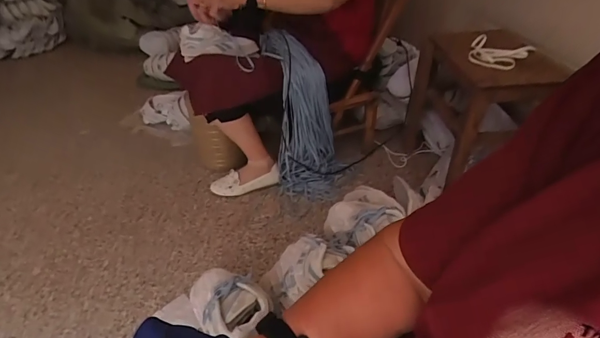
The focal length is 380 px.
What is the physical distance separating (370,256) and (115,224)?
3.408 feet

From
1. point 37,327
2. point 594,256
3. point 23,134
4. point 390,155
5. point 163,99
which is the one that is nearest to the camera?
point 594,256

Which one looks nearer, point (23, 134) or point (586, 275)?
point (586, 275)

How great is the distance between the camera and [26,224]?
117.9 centimetres

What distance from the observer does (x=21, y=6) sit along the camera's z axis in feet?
7.013

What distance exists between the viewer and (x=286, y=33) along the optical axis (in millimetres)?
1116

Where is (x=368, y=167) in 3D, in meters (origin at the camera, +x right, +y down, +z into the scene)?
(0.233, -0.005, 1.281)

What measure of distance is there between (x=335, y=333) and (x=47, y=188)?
1.310m

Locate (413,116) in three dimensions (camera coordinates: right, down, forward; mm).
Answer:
(385, -176, 1279)

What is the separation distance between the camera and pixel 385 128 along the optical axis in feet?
4.616

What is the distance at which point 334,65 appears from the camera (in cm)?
110.5

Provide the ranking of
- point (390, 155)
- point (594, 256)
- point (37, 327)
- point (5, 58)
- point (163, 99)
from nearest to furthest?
point (594, 256)
point (37, 327)
point (390, 155)
point (163, 99)
point (5, 58)

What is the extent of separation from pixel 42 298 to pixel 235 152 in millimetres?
662

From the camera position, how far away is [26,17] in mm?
2169

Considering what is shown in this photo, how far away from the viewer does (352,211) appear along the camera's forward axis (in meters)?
0.852

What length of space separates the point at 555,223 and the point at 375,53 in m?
1.019

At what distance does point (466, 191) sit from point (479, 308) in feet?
0.381

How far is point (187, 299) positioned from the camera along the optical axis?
3.109ft

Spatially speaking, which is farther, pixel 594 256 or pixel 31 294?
pixel 31 294

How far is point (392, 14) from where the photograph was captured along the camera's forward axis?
3.599ft

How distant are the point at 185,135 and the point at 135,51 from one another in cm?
100.7

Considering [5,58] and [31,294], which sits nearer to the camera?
[31,294]

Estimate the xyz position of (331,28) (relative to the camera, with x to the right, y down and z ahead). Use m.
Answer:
(0.078, -0.352, 0.947)
